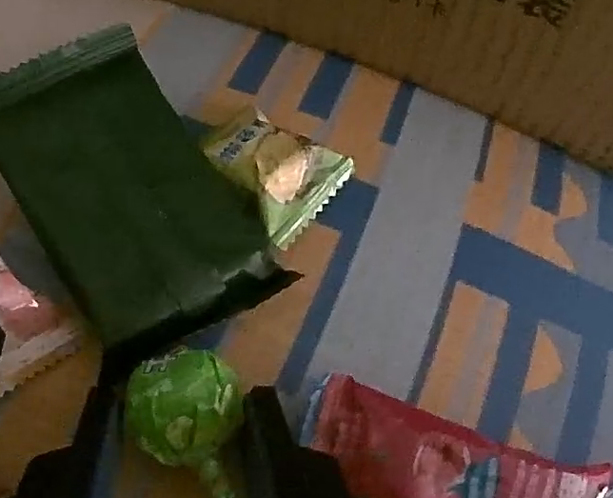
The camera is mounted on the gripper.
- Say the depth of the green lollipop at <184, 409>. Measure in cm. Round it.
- About 11 cm.
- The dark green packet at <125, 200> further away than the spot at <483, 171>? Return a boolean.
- False
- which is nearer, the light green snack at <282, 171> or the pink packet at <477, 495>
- The pink packet.
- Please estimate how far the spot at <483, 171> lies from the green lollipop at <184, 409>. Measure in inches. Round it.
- About 4 in.
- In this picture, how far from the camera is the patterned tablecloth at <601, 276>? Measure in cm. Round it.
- About 16 cm.
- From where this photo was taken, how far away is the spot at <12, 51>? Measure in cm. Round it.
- About 18 cm.
